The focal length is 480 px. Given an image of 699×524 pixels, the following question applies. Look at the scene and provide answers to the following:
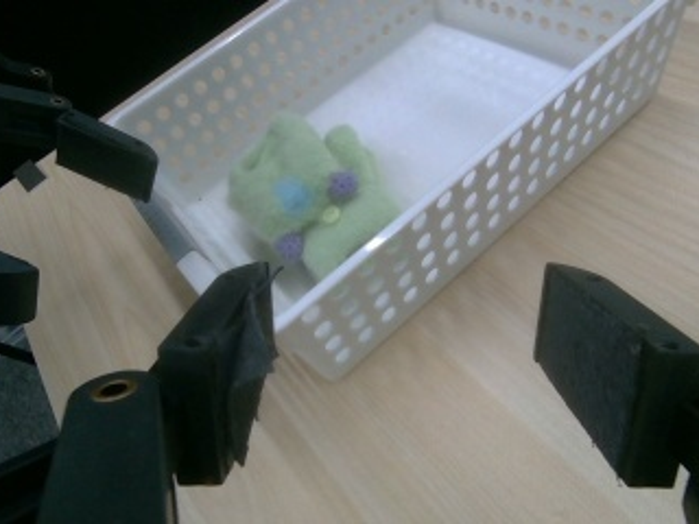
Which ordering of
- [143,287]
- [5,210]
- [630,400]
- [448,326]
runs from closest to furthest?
[630,400], [448,326], [143,287], [5,210]

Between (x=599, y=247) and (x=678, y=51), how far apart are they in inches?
6.42

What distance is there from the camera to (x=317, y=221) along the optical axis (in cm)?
26.3

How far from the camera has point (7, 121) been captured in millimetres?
182

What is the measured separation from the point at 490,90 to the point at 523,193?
12.4cm

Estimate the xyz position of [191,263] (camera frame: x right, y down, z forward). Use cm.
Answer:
(-6.9, 0.0, 20.8)

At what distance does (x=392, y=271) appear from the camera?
21.0 cm

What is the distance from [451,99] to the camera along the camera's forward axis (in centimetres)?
33.9

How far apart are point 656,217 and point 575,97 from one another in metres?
0.081

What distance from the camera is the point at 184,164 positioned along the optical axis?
0.339 m

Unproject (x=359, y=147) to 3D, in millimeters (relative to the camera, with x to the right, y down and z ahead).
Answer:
(6, -69, 285)

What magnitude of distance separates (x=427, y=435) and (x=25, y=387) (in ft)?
4.449

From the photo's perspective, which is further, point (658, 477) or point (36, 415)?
point (36, 415)

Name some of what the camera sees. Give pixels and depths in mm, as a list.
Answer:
- basket (510,140): 205 mm

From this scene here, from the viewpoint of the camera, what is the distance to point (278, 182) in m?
0.265

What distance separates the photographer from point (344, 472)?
0.729ft

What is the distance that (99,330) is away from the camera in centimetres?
32.1

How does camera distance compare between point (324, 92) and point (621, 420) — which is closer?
point (621, 420)
